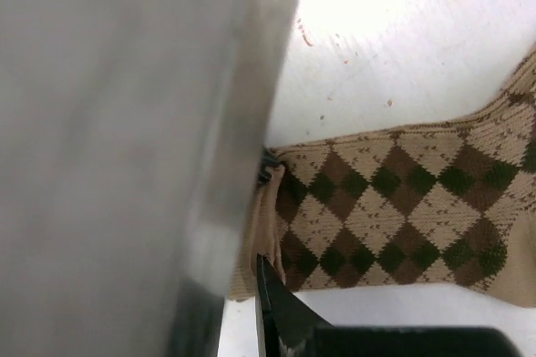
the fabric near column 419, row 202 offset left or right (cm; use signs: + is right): 8.3
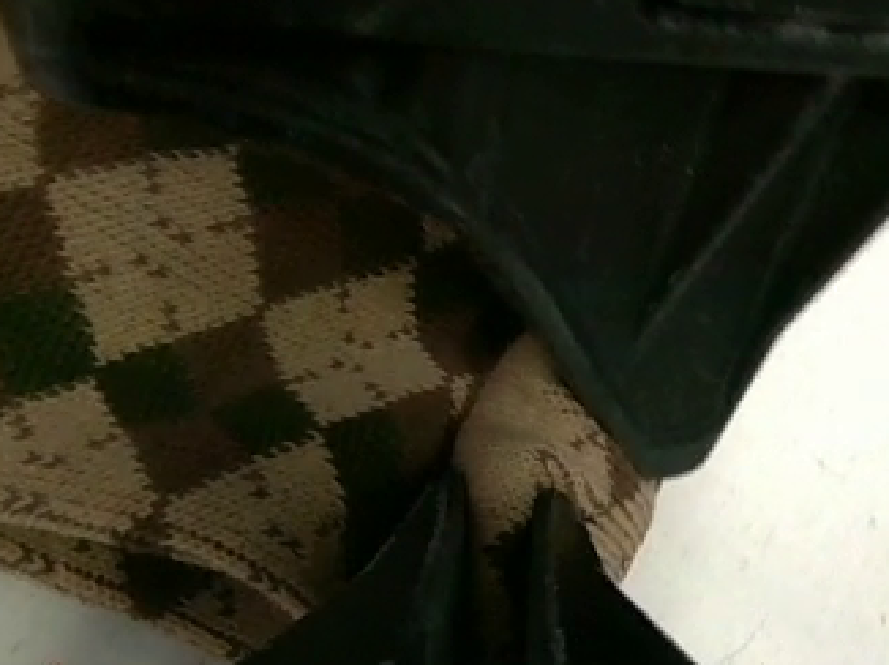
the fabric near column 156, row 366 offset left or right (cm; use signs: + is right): -4.4
